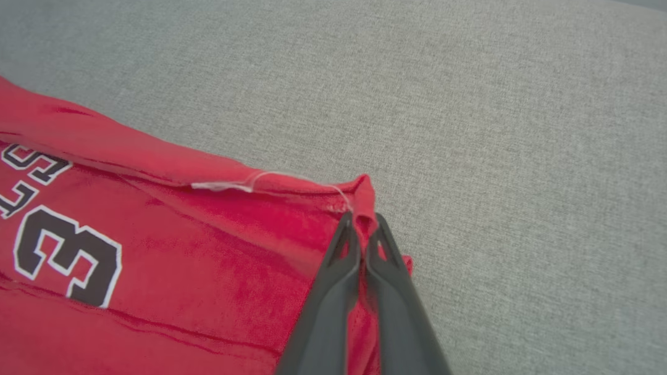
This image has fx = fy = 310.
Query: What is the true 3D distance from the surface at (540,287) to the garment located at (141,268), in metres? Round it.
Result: 0.21
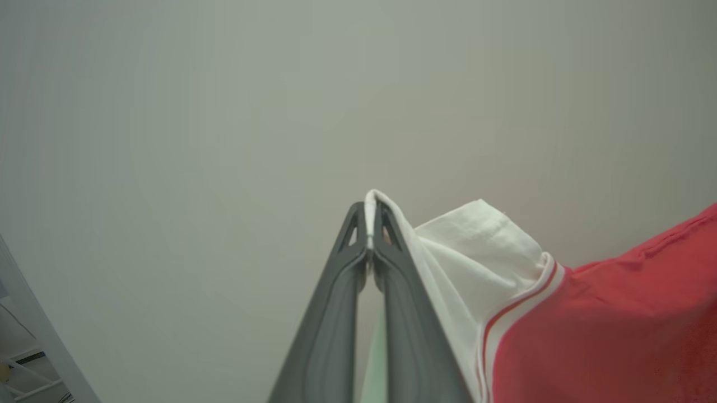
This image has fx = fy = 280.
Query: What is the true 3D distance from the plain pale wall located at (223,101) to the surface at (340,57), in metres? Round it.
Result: 0.13
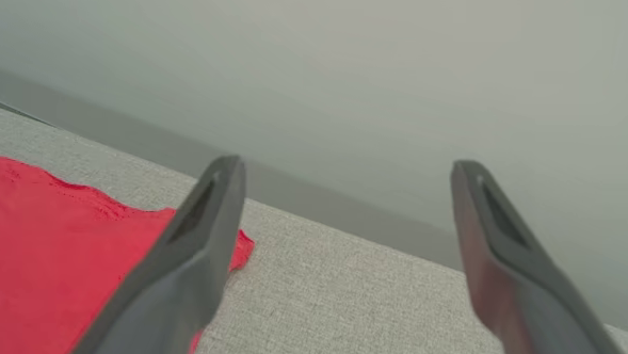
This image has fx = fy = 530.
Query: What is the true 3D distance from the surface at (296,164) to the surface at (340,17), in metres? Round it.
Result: 0.22
